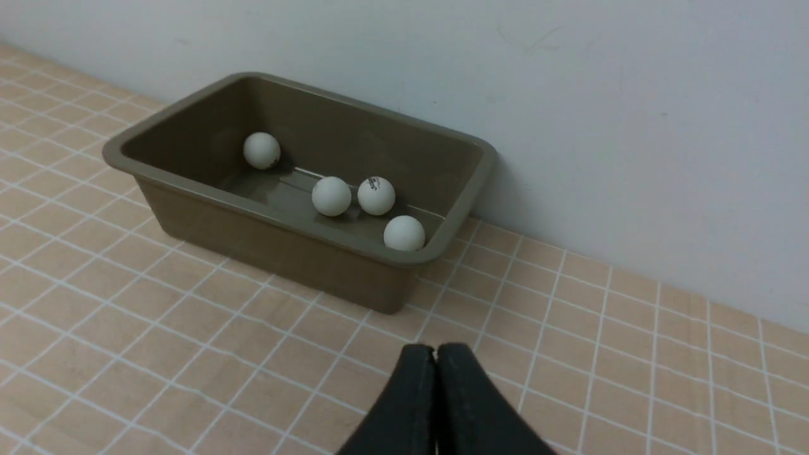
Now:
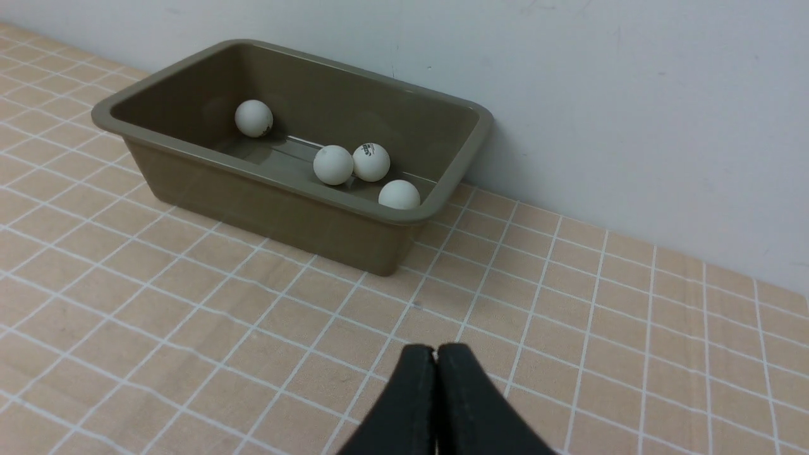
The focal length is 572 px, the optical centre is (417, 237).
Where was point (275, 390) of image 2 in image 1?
[281, 434]
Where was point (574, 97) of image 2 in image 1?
[579, 136]
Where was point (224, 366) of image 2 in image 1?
[230, 408]
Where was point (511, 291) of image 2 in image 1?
[516, 329]
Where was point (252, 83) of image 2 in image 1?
[260, 115]
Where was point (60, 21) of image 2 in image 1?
[72, 50]
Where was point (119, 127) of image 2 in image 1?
[128, 165]
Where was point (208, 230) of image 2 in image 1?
[216, 266]
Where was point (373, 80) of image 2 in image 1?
[380, 115]
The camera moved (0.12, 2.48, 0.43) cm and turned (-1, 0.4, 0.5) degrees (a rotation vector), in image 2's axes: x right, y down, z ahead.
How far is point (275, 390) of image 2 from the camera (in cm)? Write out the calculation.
Match in image 1: (281, 434)
Lens distortion: small
Without the rotation = (281, 434) rotated by (1, -0.4, -0.5) degrees = (279, 424)
Shift in y = 424 - 390 = 34 px
Pixels from centre = 424 - 237 = 187 px
Depth = (focal length * move down - pixels from centre * move ahead) / shift = (572 * 2.48 - 187 * 0.43) / 34 = (1418.56 - 80.41) / 34 = 1338.15 / 34 = 39.4 cm
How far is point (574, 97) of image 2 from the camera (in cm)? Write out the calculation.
Match in image 1: (579, 136)
Lens distortion: small
Without the rotation = (579, 136) rotated by (1, -0.4, -0.5) degrees = (574, 124)
Shift in y = 124 - 97 = 27 px
Pixels from centre = 124 - 237 = -113 px
Depth = (focal length * move down - pixels from centre * move ahead) / shift = (572 * 2.48 - (-113) * 0.43) / 27 = (1418.56 - (-48.59)) / 27 = 1467.15 / 27 = 54.3 cm
